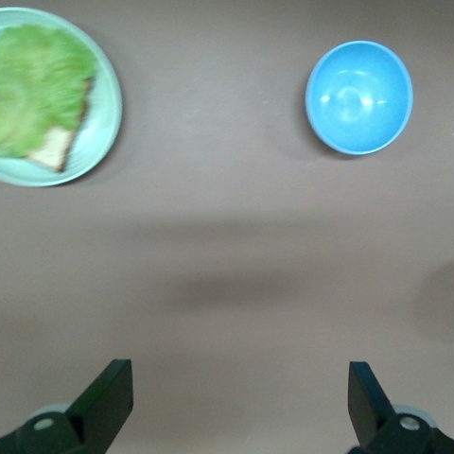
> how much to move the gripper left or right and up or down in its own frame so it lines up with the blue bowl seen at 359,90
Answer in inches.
5.4 right, 8.8 up
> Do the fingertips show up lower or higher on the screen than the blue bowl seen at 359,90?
lower
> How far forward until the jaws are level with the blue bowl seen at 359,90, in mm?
351
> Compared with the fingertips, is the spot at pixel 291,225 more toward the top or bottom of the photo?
top
